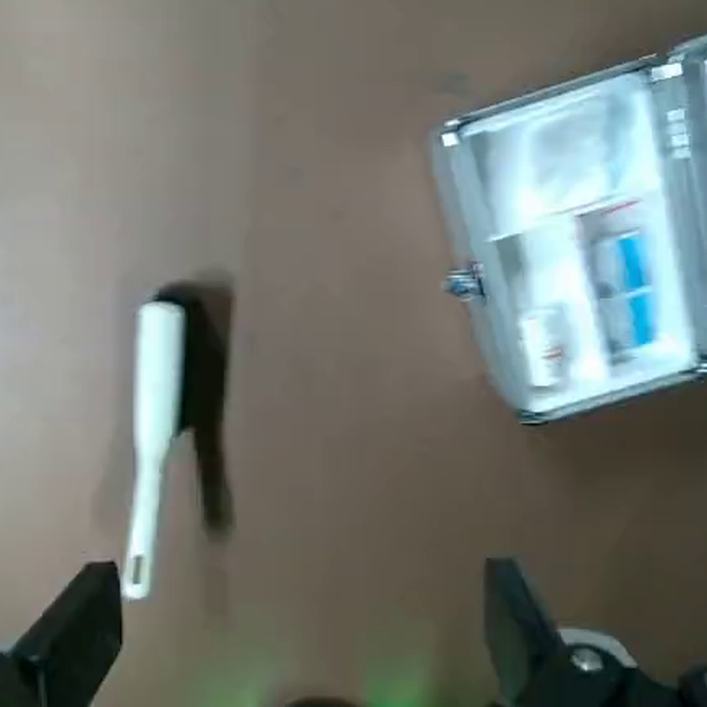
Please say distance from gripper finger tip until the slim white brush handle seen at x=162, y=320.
About 42.8 cm.
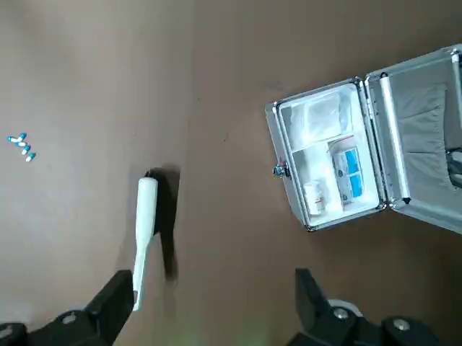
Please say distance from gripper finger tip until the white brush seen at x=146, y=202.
About 43.8 cm.
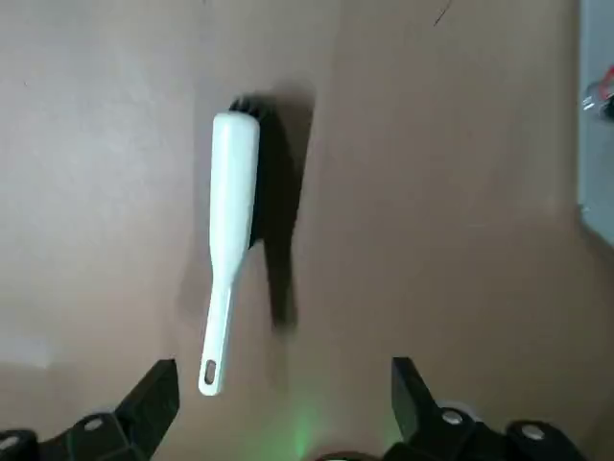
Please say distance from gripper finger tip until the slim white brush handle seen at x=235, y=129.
About 19.7 cm.
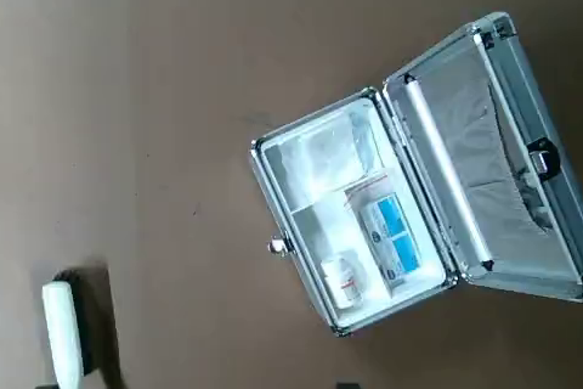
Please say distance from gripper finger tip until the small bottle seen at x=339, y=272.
About 42.1 cm.
